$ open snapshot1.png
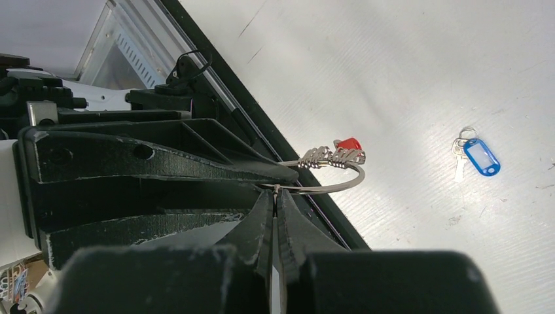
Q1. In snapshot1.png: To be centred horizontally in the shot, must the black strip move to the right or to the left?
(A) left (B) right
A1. B

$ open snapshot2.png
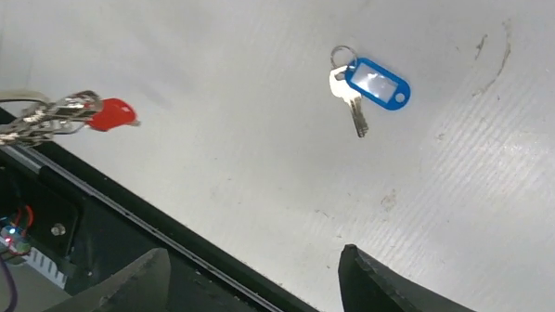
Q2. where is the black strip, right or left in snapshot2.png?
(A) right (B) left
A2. B

